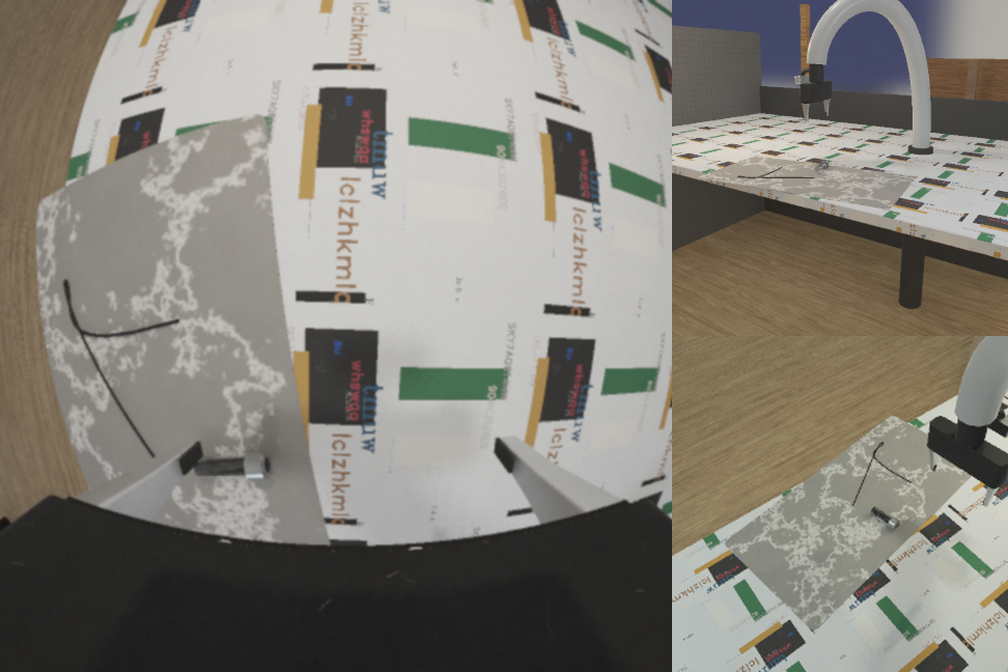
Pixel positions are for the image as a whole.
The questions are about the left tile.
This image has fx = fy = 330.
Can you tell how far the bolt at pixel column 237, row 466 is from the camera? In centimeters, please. 24.3 cm
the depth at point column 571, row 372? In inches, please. 9.2 in
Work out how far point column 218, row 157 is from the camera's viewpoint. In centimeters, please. 22.8 cm
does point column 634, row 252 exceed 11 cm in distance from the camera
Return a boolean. true
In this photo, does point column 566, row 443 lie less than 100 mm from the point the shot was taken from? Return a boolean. false
